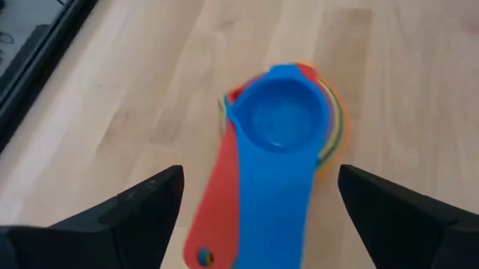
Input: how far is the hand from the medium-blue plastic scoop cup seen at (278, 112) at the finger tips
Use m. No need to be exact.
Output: ~0.05 m.
